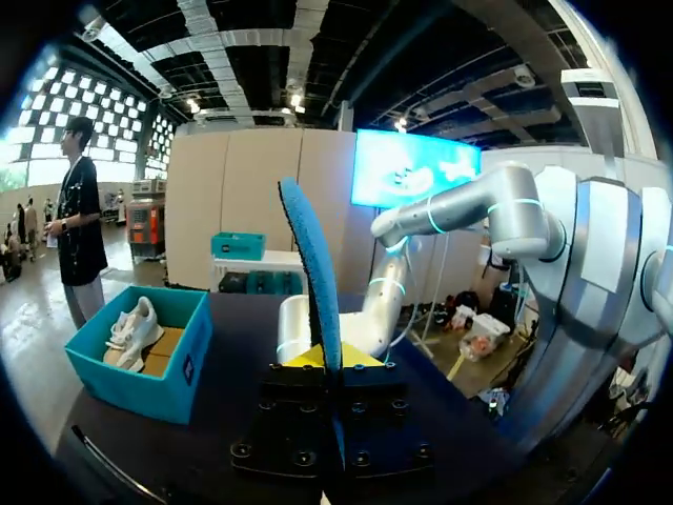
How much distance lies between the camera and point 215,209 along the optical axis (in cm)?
193.5

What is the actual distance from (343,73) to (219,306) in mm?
6336

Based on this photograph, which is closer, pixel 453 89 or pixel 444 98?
pixel 453 89

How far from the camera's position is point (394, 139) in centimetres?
150.7

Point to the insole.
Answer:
(310, 264)

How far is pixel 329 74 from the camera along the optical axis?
4.617 metres

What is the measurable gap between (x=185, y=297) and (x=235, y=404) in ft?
1.160

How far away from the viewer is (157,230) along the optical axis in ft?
9.183

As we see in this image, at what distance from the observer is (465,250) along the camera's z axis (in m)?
2.501

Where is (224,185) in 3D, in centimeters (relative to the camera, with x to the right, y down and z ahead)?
(-106.7, -69.8, 189.0)

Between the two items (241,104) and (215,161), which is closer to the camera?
(215,161)

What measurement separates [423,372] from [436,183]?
55.10 inches

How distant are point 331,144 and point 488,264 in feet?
7.982

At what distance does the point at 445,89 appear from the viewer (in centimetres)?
412.9

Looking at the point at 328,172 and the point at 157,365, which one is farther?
the point at 328,172

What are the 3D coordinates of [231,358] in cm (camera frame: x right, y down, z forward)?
(-27.6, 27.0, 50.9)

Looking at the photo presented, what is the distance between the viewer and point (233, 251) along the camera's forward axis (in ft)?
4.993

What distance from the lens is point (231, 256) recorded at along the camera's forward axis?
59.81 inches
